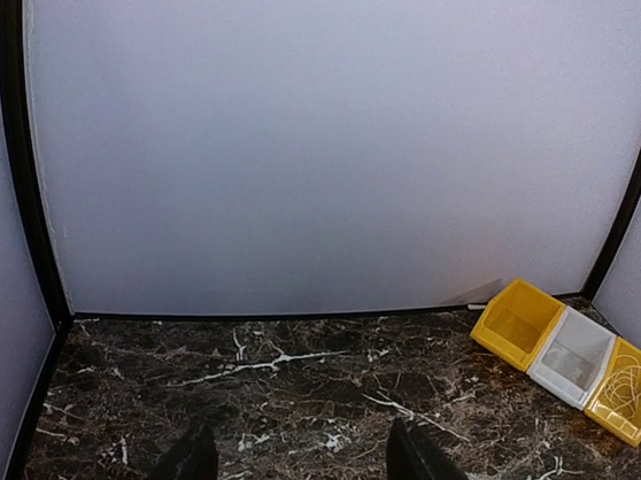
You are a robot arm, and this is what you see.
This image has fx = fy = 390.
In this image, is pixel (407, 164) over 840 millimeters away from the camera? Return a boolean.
False
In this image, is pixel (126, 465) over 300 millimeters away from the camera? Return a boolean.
True
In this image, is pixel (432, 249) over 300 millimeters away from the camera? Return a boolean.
True
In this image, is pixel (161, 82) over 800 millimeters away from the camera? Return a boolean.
False
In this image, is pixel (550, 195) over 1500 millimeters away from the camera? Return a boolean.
False
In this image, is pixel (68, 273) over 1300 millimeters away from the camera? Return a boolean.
False
